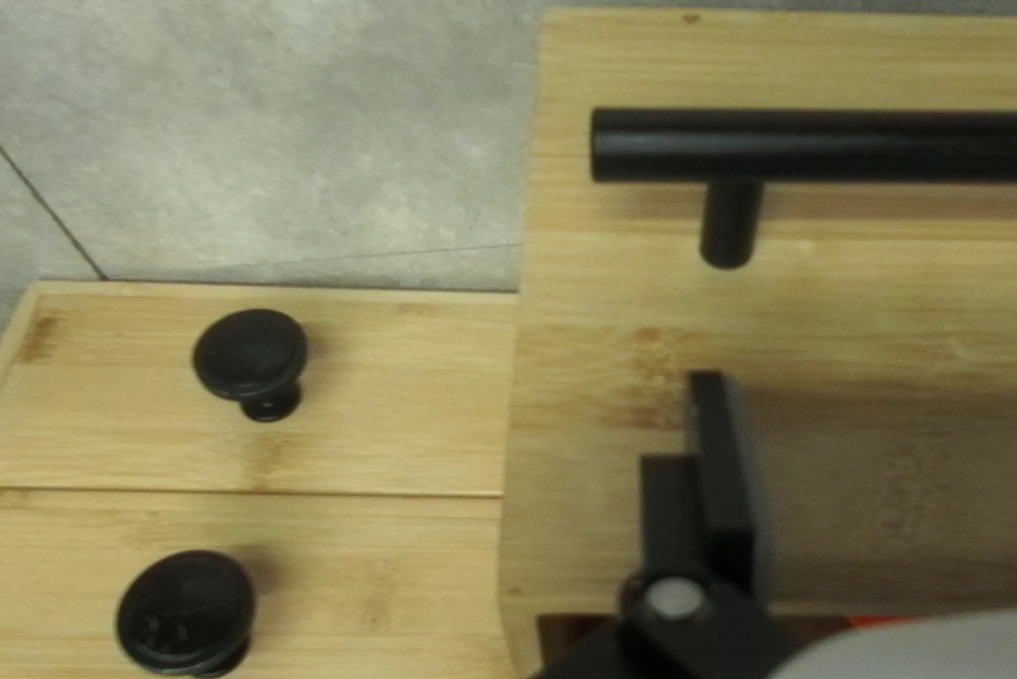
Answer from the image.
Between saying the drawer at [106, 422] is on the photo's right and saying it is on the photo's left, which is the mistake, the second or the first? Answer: the first
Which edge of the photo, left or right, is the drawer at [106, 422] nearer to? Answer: left
